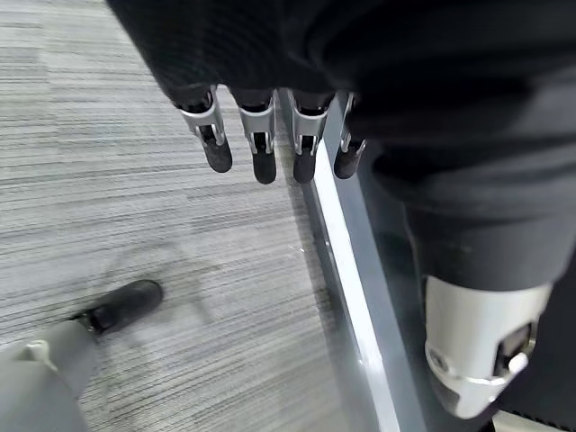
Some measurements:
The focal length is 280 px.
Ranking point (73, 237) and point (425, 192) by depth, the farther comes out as point (73, 237).
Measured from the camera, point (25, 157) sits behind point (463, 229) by 16.3 inches.
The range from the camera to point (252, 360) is 21.7 inches.
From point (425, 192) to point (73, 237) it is 23.0 inches.
